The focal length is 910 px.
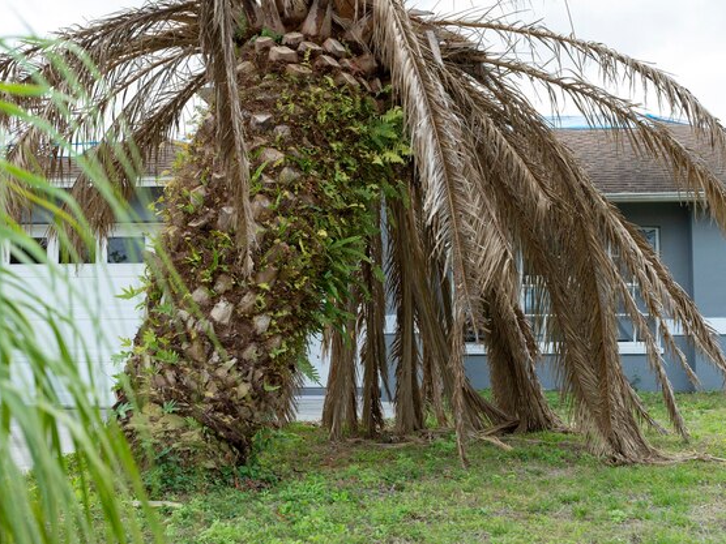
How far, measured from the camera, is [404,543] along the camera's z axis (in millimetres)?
4611

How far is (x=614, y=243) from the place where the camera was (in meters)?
7.05

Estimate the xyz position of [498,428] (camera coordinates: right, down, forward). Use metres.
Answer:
(1.27, 1.47, 8.46)

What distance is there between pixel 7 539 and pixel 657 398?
1283 centimetres

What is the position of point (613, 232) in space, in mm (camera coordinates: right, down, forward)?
(1925, -302, 6950)

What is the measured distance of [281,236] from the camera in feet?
19.1

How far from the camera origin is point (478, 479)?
6.25 meters

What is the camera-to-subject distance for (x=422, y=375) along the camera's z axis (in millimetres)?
9034

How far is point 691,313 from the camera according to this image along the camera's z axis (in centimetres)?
724

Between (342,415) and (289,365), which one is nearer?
(289,365)

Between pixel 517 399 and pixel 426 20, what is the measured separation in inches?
146

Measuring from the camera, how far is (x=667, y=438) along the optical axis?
8.46 metres

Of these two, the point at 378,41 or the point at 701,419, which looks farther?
the point at 701,419

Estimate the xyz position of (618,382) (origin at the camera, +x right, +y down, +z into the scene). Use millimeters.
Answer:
(1905, 828, 6735)

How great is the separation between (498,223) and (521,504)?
5.94 feet

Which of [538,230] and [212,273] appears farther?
[538,230]

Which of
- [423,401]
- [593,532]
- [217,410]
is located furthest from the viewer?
[423,401]

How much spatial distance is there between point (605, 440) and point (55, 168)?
4751mm

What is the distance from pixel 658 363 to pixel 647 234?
8.00 metres

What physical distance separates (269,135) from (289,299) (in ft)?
3.59

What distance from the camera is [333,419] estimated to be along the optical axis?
838cm

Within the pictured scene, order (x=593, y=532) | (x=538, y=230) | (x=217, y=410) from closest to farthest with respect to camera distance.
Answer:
1. (x=593, y=532)
2. (x=217, y=410)
3. (x=538, y=230)

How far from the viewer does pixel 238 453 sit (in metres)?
5.91
